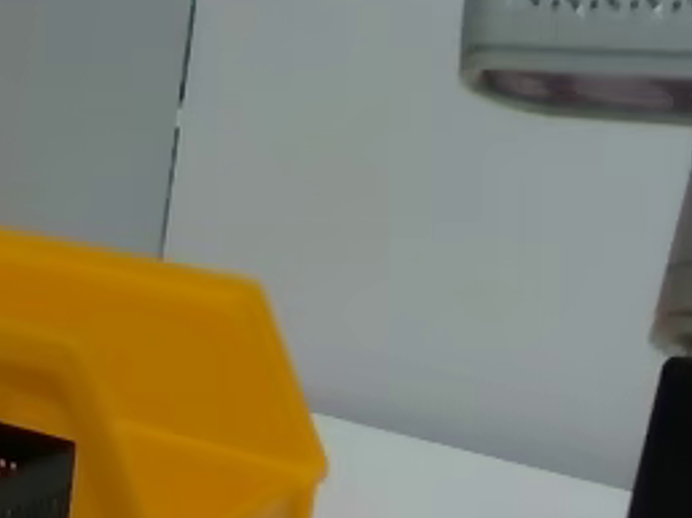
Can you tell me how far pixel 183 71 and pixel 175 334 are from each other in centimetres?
34.4

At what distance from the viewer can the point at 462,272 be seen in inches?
34.60

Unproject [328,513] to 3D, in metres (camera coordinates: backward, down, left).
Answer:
(-0.728, 0.111, 0.008)

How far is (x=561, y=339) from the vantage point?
2.857 feet

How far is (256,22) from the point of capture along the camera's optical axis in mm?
888

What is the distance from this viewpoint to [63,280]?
1.952 ft

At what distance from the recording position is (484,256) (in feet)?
2.871

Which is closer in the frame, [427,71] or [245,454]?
[245,454]

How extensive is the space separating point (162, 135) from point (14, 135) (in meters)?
0.152

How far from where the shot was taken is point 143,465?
23.01 inches

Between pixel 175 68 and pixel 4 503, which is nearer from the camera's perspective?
pixel 4 503

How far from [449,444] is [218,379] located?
33.2 cm

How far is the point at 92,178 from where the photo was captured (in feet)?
2.717

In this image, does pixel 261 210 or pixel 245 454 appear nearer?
pixel 245 454

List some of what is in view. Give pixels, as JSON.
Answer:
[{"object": "trash can", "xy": [33, 406]}]

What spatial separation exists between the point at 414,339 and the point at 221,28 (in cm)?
20.0

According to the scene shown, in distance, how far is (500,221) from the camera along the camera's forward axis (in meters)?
0.871

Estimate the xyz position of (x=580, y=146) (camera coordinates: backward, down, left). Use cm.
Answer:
(-85.5, -5.9, -12.0)
